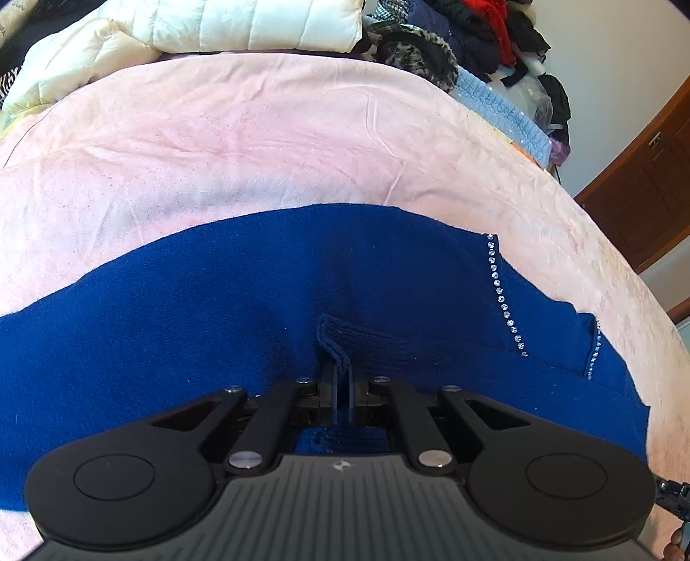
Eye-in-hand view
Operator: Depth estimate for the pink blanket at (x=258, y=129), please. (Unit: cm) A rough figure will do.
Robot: 22 centimeters.
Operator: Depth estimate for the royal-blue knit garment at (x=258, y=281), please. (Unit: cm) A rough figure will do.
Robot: 16 centimeters.
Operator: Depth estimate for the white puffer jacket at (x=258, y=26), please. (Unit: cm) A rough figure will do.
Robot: 26 centimeters.
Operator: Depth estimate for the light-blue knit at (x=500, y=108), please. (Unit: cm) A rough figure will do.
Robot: 55 centimeters.
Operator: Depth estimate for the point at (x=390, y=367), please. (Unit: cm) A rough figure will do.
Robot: 16 centimeters.
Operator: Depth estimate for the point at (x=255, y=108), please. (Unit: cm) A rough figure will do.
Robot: 23 centimeters.
